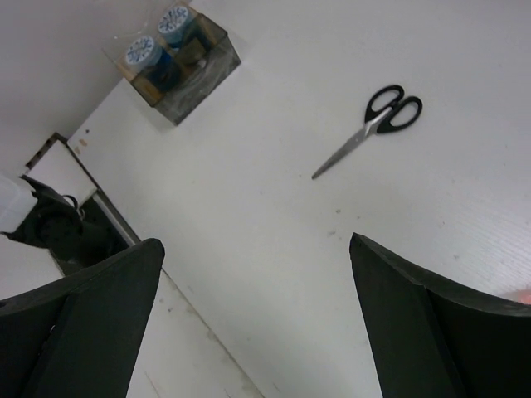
[request] Tell me whether the jaws would still fall short of the black-handled scissors once pushed 10 cm along their axis.
[A] No [B] Yes
[reply] [B] Yes
[request] Give the horizontal offset in the image from the fingertips to the black-handled scissors.
[A] right: 14.4 cm [B] left: 14.4 cm
[reply] [A] right: 14.4 cm
